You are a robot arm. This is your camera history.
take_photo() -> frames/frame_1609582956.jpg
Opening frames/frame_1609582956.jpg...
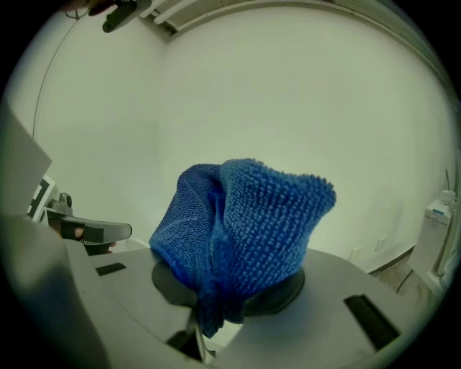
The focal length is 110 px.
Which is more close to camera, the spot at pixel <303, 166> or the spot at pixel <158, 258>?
the spot at pixel <158, 258>
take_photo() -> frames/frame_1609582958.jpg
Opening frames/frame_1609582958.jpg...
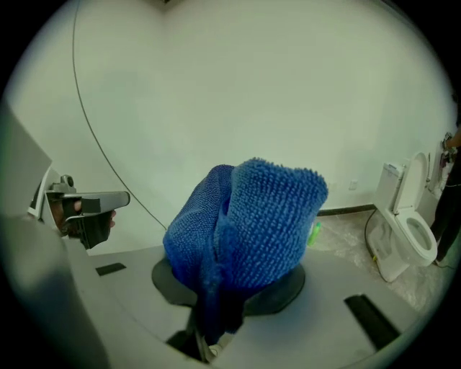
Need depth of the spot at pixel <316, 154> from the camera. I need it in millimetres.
714 mm
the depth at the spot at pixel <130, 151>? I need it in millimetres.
462 mm
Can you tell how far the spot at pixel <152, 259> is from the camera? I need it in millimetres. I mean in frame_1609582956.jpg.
52 mm
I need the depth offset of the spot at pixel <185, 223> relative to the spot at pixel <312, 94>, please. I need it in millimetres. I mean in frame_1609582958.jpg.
-462 mm
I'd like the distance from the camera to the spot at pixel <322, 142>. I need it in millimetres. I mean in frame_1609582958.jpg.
657 mm
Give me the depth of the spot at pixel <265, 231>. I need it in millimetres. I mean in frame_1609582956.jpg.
50 mm
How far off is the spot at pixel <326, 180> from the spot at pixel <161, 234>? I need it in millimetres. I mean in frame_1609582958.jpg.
1392 mm
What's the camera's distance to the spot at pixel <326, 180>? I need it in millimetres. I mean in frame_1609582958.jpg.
772 mm
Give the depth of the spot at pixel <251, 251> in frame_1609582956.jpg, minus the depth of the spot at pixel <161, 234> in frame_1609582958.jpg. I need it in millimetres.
-604 mm
